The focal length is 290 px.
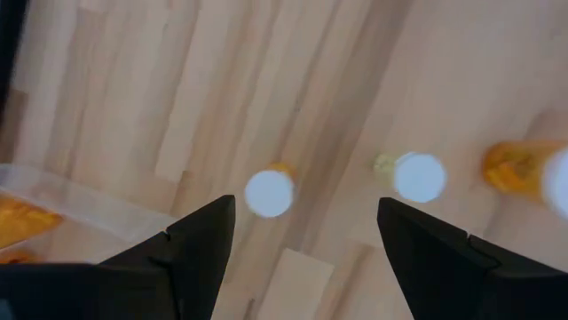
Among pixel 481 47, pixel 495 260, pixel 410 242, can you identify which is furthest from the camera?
pixel 481 47

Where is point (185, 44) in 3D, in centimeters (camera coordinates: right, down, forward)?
(-7.5, -8.7, 21.2)

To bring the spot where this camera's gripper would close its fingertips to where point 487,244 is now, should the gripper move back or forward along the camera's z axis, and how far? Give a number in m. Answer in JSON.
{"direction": "back", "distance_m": 0.040}

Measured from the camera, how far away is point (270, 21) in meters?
0.206

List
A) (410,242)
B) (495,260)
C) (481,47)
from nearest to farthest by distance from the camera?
(495,260) < (410,242) < (481,47)

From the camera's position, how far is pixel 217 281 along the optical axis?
0.290 ft

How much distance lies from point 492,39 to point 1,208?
14.13 inches

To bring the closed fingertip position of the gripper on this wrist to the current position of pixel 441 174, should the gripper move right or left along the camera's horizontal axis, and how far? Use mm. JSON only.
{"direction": "right", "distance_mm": 72}

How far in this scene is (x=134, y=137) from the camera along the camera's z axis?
22.1 cm

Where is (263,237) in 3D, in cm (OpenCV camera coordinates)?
(-1.8, 5.9, 22.5)

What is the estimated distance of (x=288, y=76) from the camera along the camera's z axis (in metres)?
0.210

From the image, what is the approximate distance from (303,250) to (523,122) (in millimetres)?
187

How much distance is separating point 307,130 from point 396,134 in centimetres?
6.5

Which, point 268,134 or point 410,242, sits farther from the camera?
point 268,134

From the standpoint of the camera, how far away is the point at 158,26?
211 mm

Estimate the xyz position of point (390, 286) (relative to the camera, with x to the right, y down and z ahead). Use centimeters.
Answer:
(8.2, 9.8, 22.5)

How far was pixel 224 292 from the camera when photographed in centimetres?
23.3

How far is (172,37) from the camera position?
0.694ft

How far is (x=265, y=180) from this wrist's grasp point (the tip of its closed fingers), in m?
0.053

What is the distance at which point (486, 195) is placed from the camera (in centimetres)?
21.3

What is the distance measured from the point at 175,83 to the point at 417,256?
0.200m

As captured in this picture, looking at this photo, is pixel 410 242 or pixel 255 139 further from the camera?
pixel 255 139

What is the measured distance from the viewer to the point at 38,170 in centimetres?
22.9

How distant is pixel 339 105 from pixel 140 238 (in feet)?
0.622

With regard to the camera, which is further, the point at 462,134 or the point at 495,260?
the point at 462,134

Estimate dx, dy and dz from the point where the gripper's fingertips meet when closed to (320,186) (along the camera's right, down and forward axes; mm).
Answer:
(16, -1, 109)
